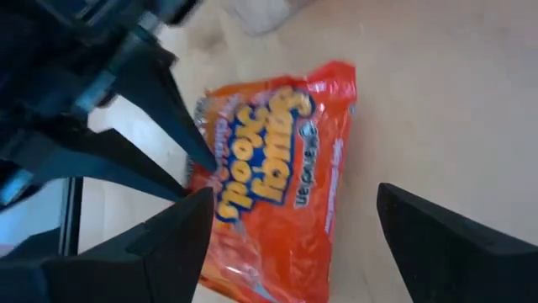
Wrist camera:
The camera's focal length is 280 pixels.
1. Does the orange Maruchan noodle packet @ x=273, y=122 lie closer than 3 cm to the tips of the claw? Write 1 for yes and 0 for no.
0
